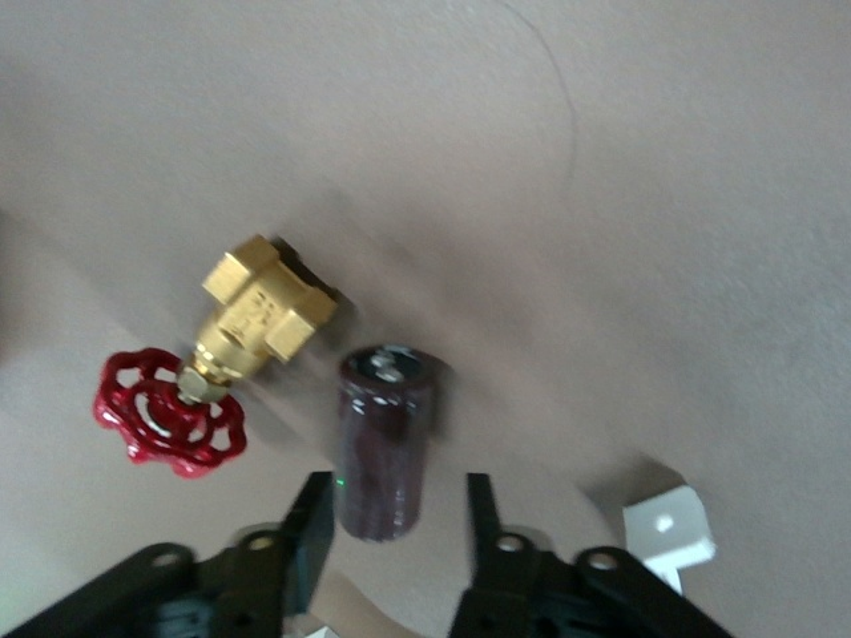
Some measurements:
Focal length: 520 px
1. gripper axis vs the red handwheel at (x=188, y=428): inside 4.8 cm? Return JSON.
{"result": false}
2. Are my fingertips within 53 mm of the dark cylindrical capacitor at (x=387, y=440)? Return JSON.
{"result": true}
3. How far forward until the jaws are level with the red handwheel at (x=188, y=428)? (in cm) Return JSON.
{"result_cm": 0.6}
